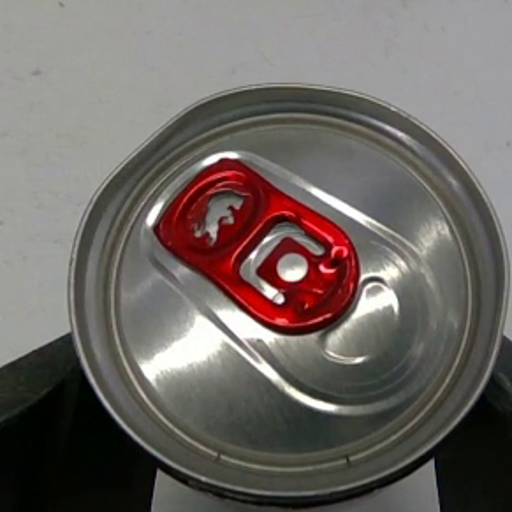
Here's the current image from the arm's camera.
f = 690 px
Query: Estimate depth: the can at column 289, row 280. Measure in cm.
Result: around 9.1 centimetres
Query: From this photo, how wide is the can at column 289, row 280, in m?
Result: around 0.056 metres
